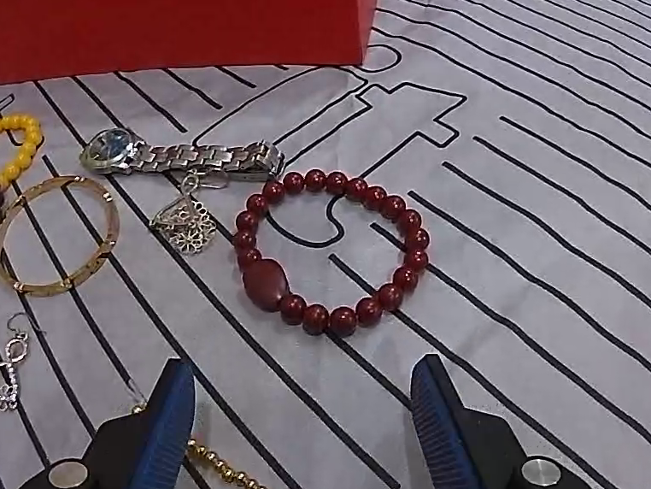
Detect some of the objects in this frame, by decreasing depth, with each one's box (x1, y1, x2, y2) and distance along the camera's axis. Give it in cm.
silver wristwatch: [80, 127, 284, 181]; 20.8 cm
silver earring: [150, 171, 227, 256]; 18.4 cm
dark red bead bracelet: [233, 169, 430, 337]; 16.1 cm

